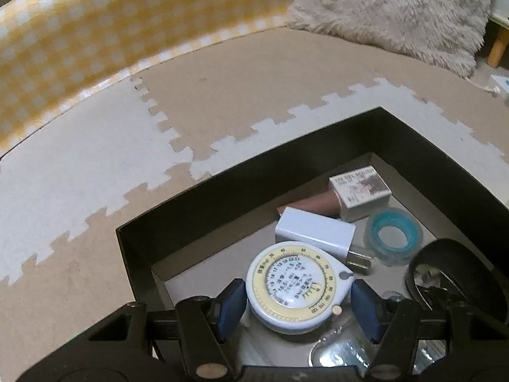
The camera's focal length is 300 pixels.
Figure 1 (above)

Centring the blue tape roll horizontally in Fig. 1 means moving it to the left.
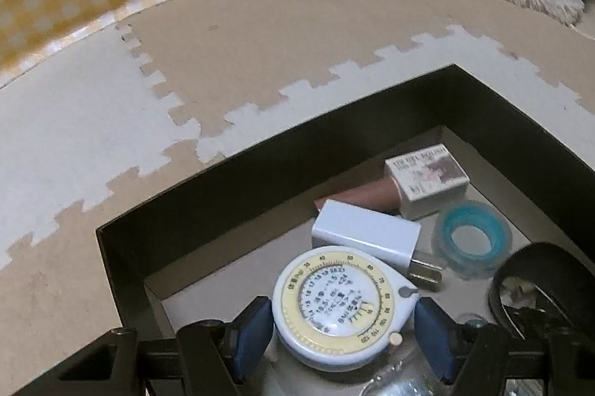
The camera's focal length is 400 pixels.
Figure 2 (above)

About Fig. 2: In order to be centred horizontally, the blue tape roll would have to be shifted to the left.
